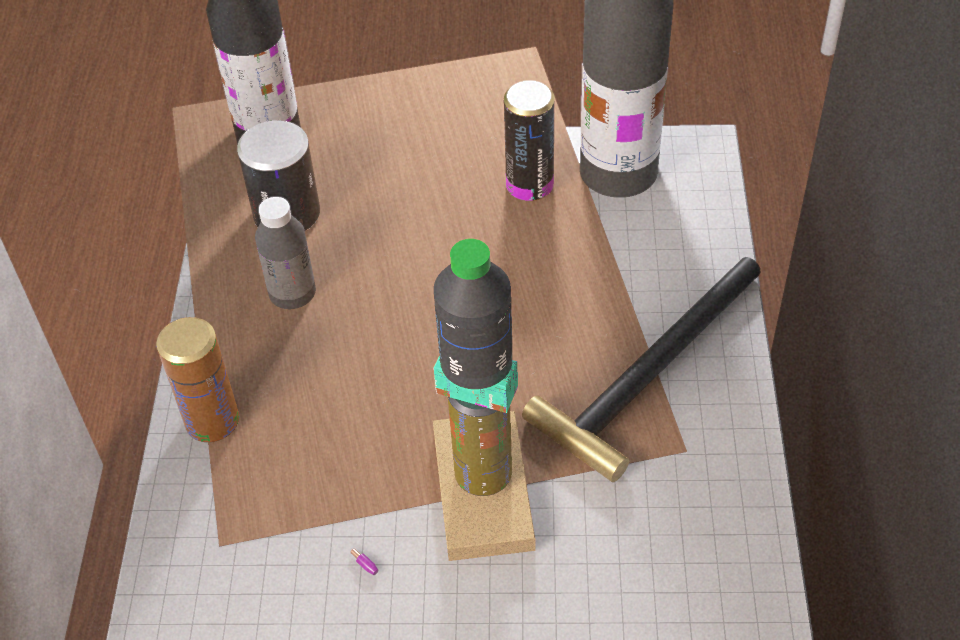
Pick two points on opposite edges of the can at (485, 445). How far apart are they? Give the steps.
Actual size ≈ 5.1 cm
Edge pixels: (452, 446), (510, 445)
Apparent size = √((510 − 452)² + (446 − 445)²) = 58 px
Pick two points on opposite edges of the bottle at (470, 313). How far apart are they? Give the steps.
Actual size ≈ 5.8 cm
Edge pixels: (436, 315), (511, 312)
Apparent size = √((511 − 436)² + (315 − 312)²) = 75 px
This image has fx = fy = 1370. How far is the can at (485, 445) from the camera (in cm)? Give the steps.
Distance = focal length × actual size / apparent size = 1370 × 5.1 / 58 = 120.5 cm
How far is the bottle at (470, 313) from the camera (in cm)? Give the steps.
Distance = focal length × actual size / apparent size = 1370 × 5.8 / 75 = 105.9 cm
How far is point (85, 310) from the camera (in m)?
2.380
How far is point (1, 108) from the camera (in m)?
2.721
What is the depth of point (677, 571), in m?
1.216
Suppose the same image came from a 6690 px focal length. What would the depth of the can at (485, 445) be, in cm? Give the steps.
Distance = focal length × actual size / apparent size = 6690 × 5.1 / 58 = 588.3 cm
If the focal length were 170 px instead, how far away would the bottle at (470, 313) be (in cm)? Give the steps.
Distance = focal length × actual size / apparent size = 170 × 5.8 / 75 = 13.1 cm
